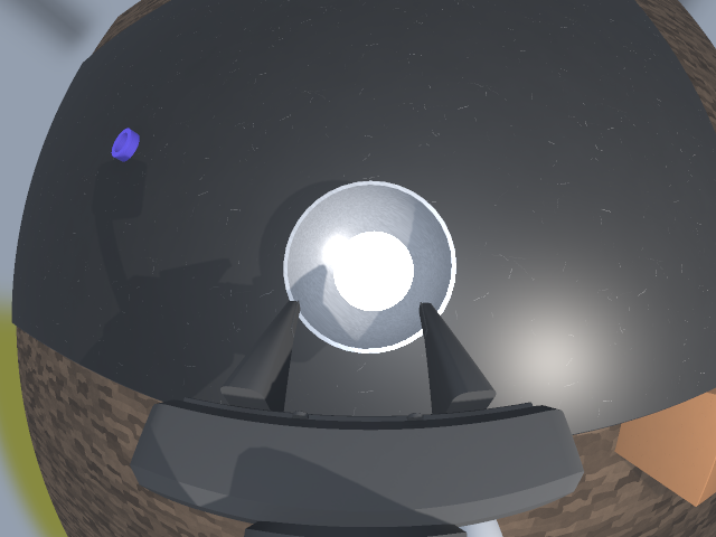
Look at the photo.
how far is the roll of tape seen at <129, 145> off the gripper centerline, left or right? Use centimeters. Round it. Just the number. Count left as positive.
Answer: +33
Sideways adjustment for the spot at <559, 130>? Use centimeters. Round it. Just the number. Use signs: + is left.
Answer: -20
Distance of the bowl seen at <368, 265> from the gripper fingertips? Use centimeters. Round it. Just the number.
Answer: 10
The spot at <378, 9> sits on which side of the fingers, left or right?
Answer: right
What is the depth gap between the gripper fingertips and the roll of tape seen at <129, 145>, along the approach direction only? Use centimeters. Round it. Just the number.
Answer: 24
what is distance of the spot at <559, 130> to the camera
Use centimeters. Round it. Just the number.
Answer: 22
